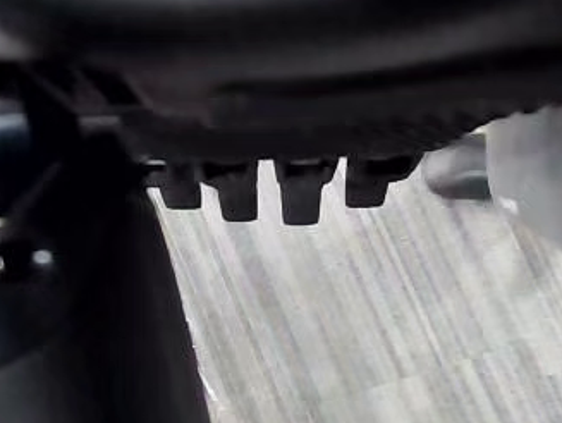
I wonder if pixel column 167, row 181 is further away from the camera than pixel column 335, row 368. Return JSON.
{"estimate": false}
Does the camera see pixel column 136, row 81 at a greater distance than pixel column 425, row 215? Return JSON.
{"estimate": false}
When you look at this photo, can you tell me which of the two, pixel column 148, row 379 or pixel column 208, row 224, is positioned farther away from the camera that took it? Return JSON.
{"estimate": "pixel column 208, row 224"}
